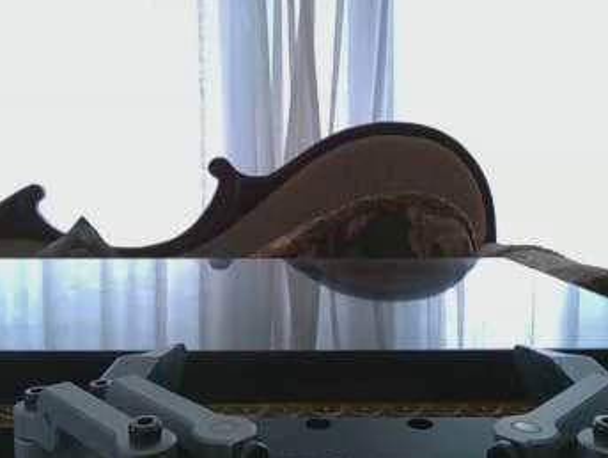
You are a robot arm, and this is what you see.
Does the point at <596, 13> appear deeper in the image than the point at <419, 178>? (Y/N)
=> Y
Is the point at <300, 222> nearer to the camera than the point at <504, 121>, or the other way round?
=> Looks like the point at <300, 222>.
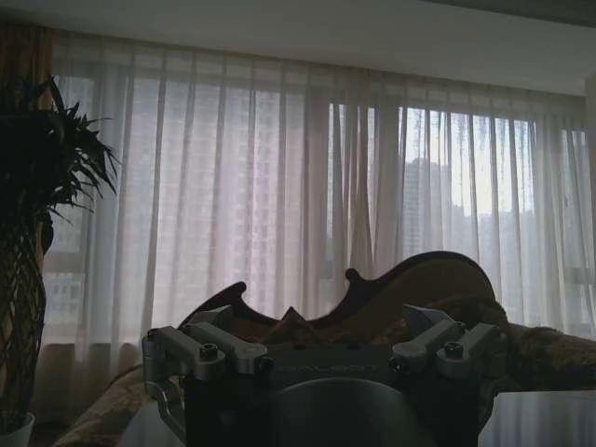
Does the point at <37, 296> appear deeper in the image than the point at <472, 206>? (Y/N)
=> N
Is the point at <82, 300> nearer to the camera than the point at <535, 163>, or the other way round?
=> Looks like the point at <82, 300>.
